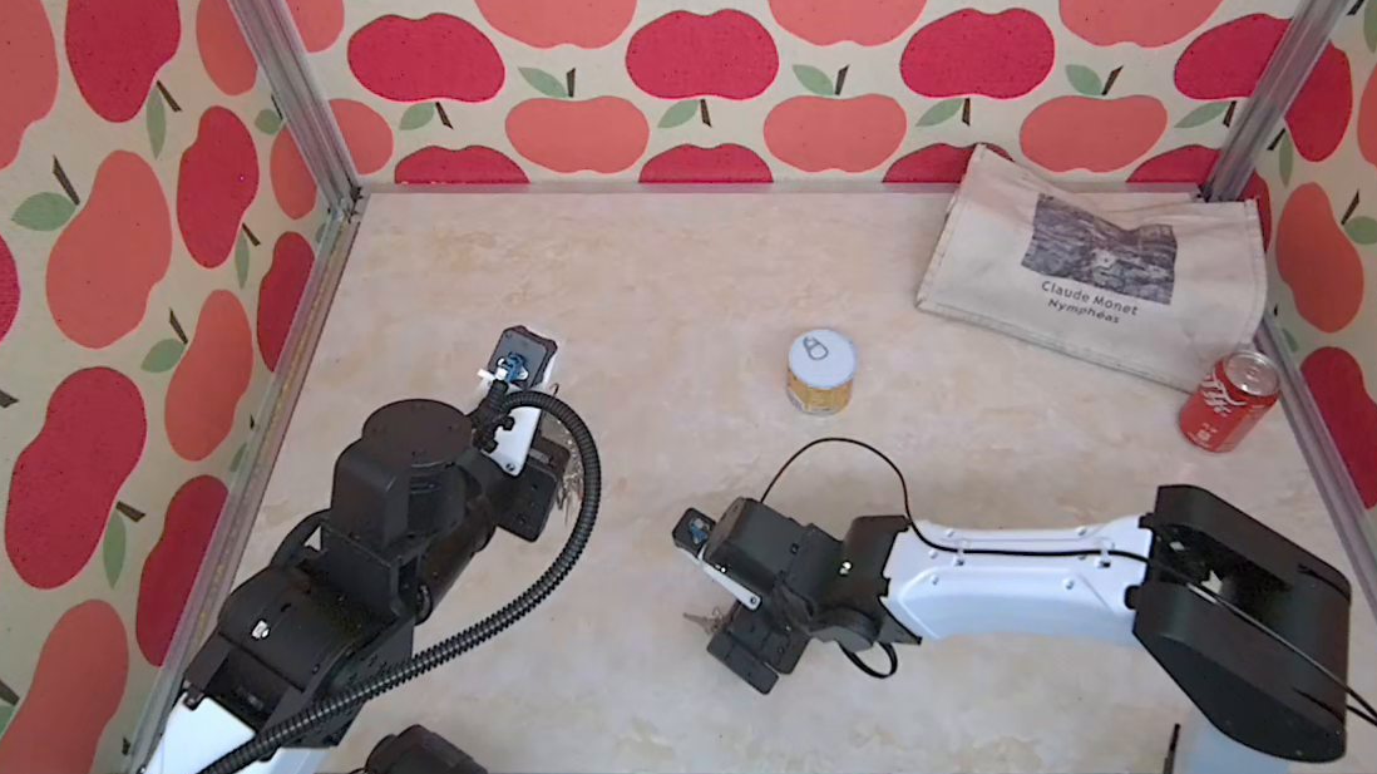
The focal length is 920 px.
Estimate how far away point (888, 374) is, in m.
1.05
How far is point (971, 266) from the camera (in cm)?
107.3
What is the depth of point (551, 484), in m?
0.60
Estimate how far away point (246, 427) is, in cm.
105.0
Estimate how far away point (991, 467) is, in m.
0.98
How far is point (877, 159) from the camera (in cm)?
125.4
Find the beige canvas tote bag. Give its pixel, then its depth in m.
(1002, 252), 1.060 m
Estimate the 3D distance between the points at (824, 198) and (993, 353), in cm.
30.7
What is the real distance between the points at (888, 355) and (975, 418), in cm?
12.3
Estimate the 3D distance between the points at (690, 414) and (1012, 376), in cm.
36.7
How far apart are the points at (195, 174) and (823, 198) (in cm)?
73.2
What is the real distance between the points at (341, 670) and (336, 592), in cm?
4.2
